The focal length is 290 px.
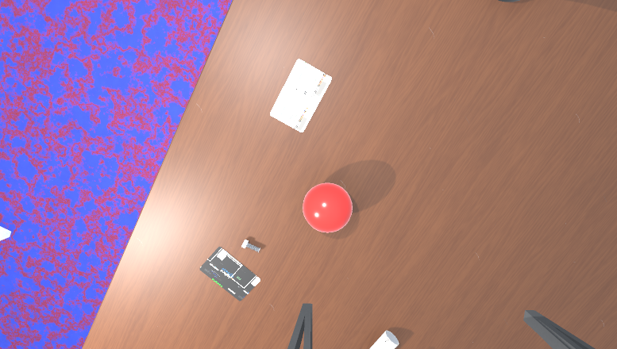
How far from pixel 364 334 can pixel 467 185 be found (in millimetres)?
289

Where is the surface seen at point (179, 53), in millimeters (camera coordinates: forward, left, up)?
(1265, 557, 522)

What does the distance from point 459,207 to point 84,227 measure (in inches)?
66.11

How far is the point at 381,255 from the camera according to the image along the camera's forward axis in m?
0.457

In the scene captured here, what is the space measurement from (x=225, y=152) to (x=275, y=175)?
8.0 centimetres

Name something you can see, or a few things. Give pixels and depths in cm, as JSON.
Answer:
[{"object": "bolt", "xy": [249, 246], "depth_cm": 44.9}, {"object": "ball", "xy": [327, 207], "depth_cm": 37.3}, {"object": "battery", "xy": [382, 348], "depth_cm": 46.3}, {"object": "card", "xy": [300, 95], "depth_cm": 41.0}]

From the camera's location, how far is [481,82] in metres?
0.401

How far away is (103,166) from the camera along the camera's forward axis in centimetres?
137.7

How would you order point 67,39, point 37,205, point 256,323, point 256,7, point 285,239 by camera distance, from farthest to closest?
1. point 37,205
2. point 67,39
3. point 256,323
4. point 285,239
5. point 256,7

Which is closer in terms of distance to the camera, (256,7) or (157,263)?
(256,7)

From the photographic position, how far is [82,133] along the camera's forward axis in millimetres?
1347

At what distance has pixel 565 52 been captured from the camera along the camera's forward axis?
0.391m

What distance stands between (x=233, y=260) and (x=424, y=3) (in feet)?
1.490

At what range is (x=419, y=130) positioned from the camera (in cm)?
41.6

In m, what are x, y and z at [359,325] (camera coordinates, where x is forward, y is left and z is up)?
(0.483, -0.083, -0.247)

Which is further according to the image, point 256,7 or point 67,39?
point 67,39

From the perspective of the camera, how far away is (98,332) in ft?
1.638

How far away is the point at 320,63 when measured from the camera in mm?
401
